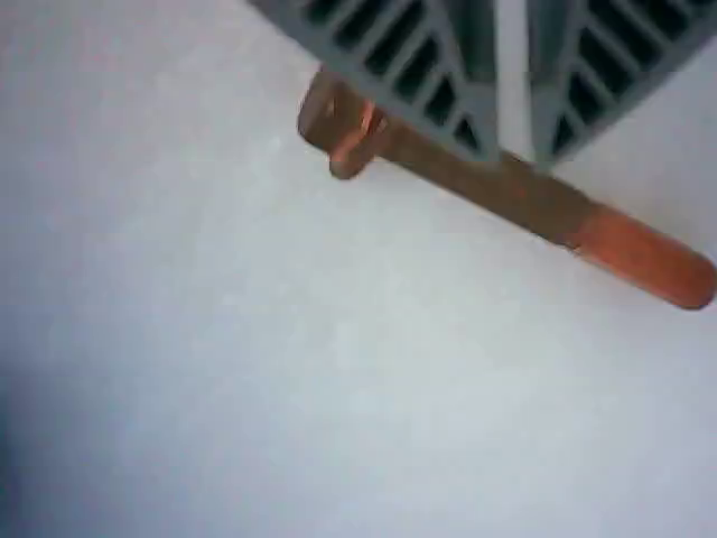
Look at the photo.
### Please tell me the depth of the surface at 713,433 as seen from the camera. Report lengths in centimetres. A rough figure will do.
about 15 cm

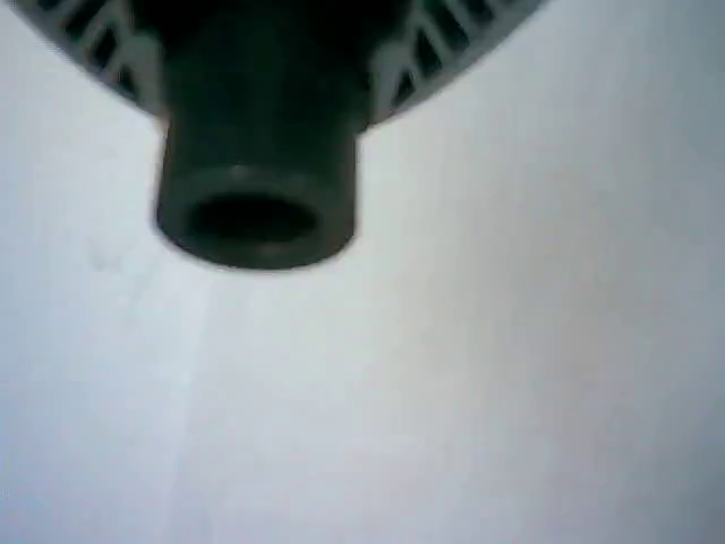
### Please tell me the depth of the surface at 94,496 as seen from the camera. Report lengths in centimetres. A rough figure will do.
about 25 cm

